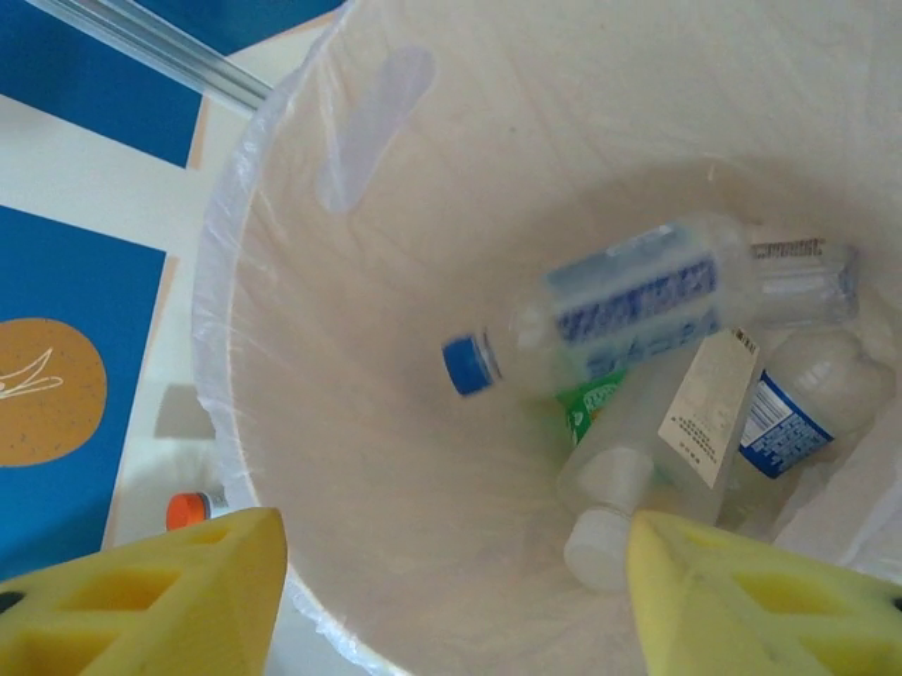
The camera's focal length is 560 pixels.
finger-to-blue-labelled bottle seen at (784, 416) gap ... 29.3 cm
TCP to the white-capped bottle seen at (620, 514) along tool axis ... 9.7 cm
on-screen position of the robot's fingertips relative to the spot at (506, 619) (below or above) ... above
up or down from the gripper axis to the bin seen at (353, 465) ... down
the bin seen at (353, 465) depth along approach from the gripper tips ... 13.3 cm
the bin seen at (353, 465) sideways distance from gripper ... 4.7 cm to the left
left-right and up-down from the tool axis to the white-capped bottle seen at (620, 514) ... 6.7 cm to the right, 9.0 cm down
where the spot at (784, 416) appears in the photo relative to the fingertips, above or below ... above
